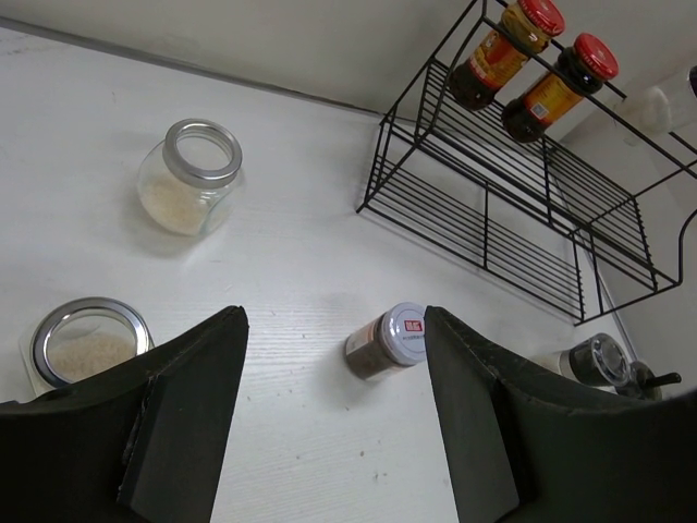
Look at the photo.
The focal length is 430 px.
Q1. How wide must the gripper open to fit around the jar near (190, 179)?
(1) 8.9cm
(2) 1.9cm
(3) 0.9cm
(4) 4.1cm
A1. 1

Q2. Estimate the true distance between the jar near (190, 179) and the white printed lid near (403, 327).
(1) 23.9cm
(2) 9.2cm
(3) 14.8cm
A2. 1

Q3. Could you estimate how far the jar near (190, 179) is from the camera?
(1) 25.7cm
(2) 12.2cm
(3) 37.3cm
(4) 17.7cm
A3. 3

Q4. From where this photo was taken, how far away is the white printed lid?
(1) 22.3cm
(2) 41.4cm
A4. 2

